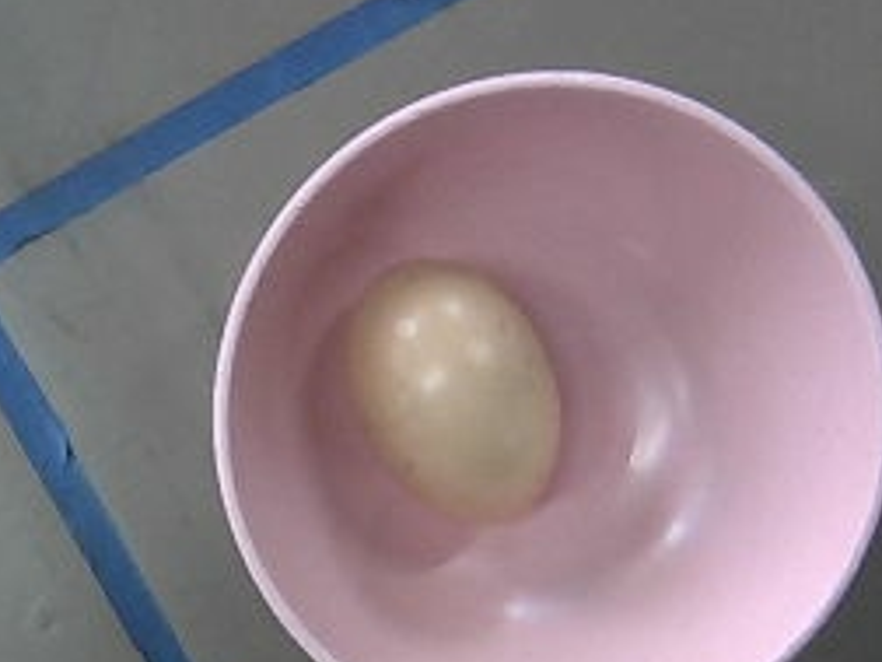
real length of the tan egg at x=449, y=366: 5.8 cm.
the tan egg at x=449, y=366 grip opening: 4.0 cm.
